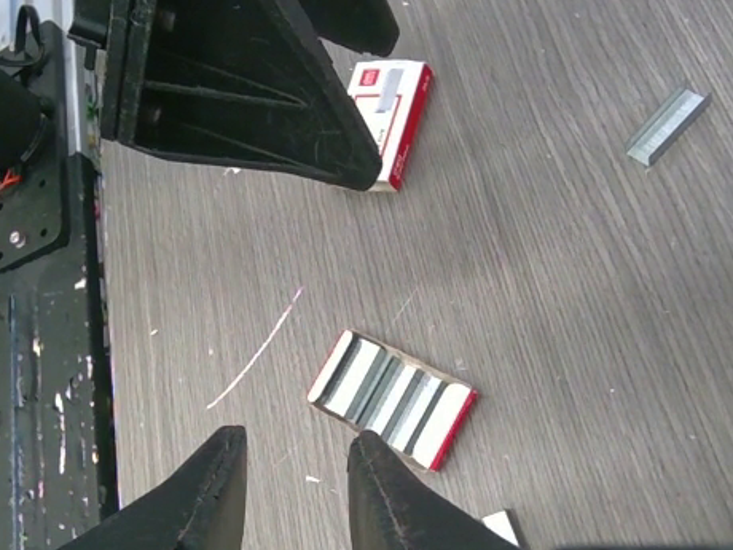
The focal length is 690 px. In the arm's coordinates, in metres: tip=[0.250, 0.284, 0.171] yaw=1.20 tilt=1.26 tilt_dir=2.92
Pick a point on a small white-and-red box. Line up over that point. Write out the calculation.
Small white-and-red box: at (388, 88)
Going straight down, the gripper lands at: (459, 523)
Gap right in the picture: about -0.016 m
Gap up in the picture: about 0.216 m
Picture right, in the arm's axes = (cos(yaw), sin(yaw)) = (cos(1.20), sin(1.20)) = (0.362, 0.932)
Picture up, in the arm's axes = (-sin(yaw), cos(yaw)) = (-0.932, 0.362)
Move = gap right * picture right + gap up * picture up = -0.016 * (0.362, 0.932) + 0.216 * (-0.932, 0.362) = (-0.207, 0.063) m
New position = tip + move = (0.250, 0.284) + (-0.207, 0.063) = (0.043, 0.347) m
Distance to move = sqrt((-0.207)^2 + 0.063^2) = 0.216 m
Lined up before moving (within 0.02 m)? 0.216 >= 0.02, so no
